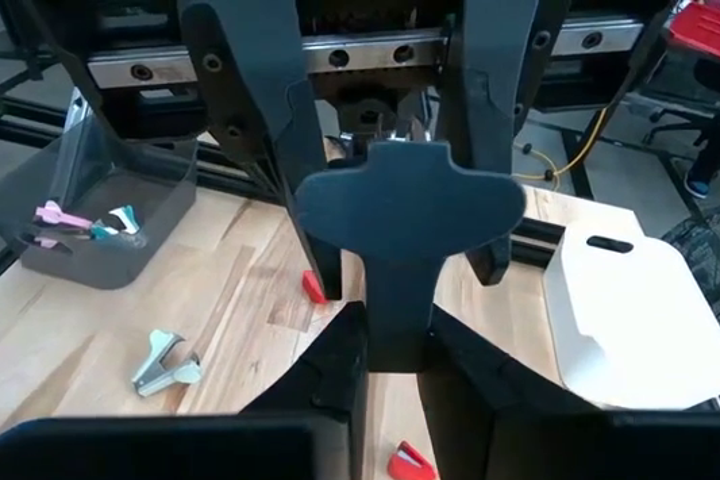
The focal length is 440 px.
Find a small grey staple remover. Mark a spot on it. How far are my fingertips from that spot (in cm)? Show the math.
Where the fingertips would meet: at (395, 317), depth ~ 10.9 cm
Small grey staple remover: at (151, 379), depth ~ 38.3 cm
Ahead = object depth - fingertip depth = 38.3 - 10.9 = 27.4 cm
Right of the fingertips ~ -18.8 cm
Down from the fingertips ~ 10.1 cm
Straight-line distance = sqrt(ahead**2 + right**2 + down**2) = sqrt(27.4**2 + (-18.8)**2 + 10.1**2) = 34.7 cm
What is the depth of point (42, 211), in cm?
44.9
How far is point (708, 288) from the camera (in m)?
1.41
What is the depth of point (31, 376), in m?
0.38
